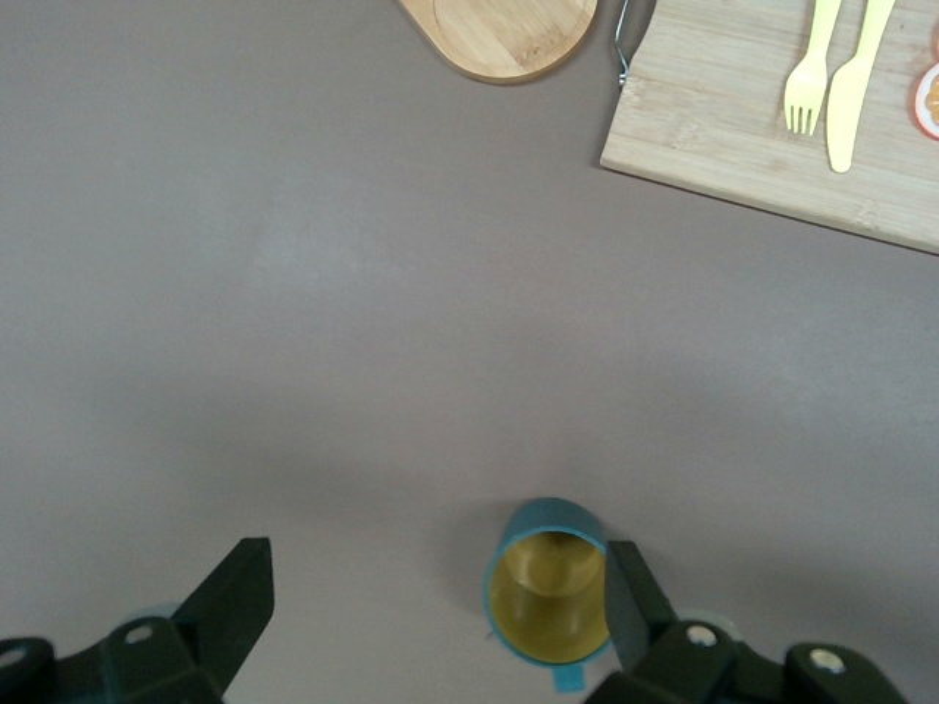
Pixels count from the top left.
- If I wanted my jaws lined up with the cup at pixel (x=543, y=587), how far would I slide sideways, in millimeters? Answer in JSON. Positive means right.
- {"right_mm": 61}
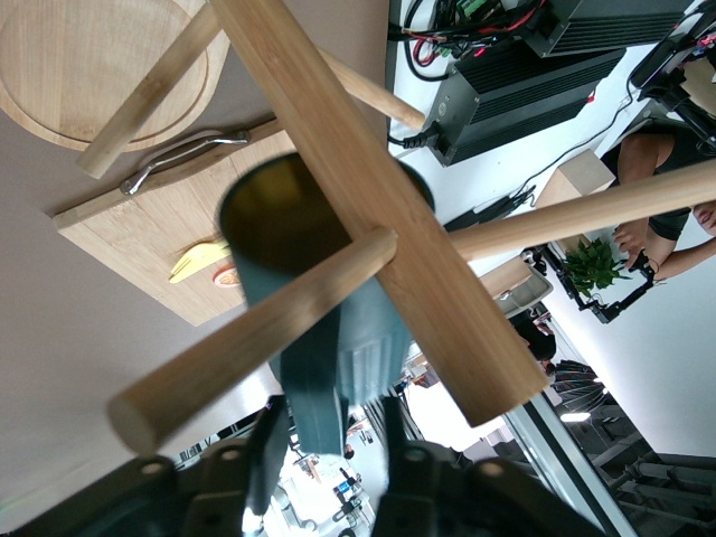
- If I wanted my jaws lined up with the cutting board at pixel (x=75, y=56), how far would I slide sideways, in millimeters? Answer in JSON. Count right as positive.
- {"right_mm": -160}
